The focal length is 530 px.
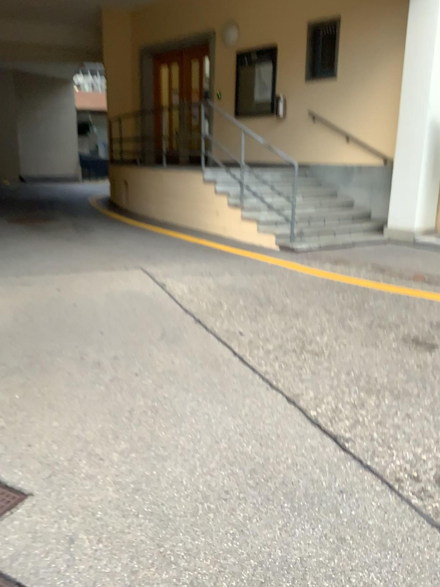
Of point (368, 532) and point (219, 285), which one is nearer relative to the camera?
point (368, 532)

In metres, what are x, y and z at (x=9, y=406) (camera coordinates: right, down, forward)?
(-1.11, 0.59, 2.76)

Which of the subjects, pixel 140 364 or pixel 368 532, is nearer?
pixel 368 532

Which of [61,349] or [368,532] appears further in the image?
[61,349]

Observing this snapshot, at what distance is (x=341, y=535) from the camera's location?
193cm

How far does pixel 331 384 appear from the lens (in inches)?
122

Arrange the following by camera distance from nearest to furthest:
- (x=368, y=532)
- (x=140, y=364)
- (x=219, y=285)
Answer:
(x=368, y=532)
(x=140, y=364)
(x=219, y=285)

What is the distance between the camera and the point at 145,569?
1.74m

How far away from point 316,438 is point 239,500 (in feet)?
1.98

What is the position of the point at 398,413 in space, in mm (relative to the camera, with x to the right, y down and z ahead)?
(937, 633, 2792)

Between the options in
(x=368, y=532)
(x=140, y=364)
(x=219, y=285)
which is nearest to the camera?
(x=368, y=532)

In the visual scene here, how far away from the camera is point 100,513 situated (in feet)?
6.59

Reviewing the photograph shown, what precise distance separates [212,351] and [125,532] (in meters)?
1.68

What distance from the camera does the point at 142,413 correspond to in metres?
2.72

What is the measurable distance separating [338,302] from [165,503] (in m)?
2.93

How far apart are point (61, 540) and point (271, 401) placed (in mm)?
1355

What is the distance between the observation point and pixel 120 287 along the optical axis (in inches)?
183

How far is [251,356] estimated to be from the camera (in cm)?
344

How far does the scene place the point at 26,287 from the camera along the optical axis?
4.59 meters

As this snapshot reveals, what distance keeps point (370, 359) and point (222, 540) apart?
1.90 metres

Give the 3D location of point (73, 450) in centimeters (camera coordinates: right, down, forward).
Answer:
(-66, 71, 239)

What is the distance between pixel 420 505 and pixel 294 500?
0.50m

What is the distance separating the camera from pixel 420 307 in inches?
181
